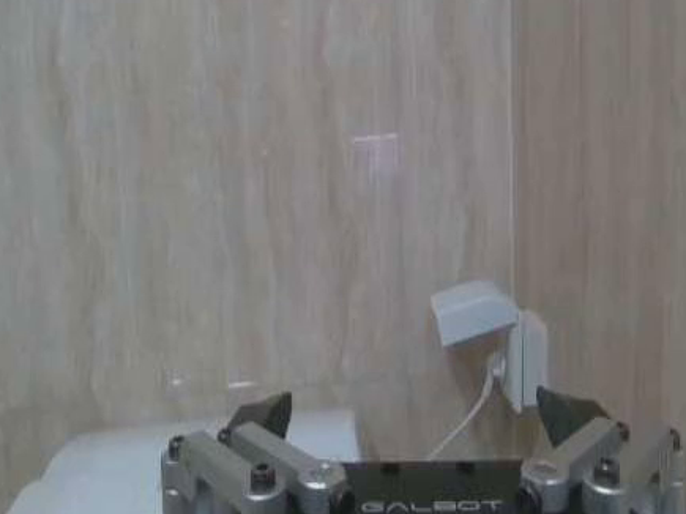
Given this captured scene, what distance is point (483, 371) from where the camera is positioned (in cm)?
82.8

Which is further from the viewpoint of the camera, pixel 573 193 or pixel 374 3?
pixel 374 3

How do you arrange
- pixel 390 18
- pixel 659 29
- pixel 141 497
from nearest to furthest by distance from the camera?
pixel 659 29, pixel 141 497, pixel 390 18

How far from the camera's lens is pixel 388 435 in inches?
32.88

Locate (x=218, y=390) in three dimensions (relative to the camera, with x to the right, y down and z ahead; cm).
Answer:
(-19.5, 15.9, 83.7)

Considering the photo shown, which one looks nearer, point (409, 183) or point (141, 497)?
point (141, 497)

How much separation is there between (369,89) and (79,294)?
0.510 meters

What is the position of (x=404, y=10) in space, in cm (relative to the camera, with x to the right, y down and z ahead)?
(10.1, -29.9, 81.6)

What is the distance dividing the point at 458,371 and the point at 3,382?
70.3 cm

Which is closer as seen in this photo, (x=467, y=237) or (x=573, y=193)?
(x=573, y=193)

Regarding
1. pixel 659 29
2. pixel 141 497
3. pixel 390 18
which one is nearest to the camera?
pixel 659 29

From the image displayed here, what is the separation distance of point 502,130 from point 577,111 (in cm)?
19.2

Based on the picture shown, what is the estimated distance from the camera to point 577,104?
0.627 metres

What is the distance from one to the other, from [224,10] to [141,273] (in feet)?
1.098

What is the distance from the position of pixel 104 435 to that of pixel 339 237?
406 millimetres

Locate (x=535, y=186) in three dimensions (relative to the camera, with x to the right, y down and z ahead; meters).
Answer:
(0.300, -0.082, 0.767)

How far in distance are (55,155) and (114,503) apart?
44.9 cm

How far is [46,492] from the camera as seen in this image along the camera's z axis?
61.5cm

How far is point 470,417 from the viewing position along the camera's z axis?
809 millimetres

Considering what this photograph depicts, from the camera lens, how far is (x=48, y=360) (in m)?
0.833

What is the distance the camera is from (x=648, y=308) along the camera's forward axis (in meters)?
0.473

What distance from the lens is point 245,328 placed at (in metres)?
0.833

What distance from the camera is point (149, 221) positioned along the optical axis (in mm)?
829
